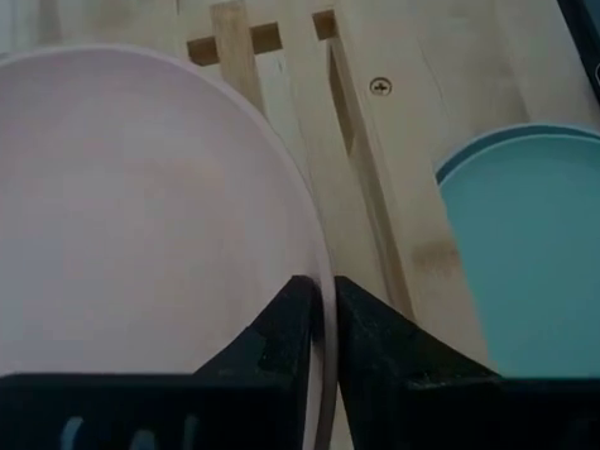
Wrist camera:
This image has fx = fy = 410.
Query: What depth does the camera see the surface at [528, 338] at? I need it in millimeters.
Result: 286mm
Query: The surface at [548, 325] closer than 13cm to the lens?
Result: No
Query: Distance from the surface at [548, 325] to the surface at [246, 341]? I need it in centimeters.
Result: 29.1cm
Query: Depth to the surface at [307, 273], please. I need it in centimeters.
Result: 11.2cm
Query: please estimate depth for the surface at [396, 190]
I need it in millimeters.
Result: 152mm
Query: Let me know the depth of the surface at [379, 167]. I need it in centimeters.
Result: 15.4cm
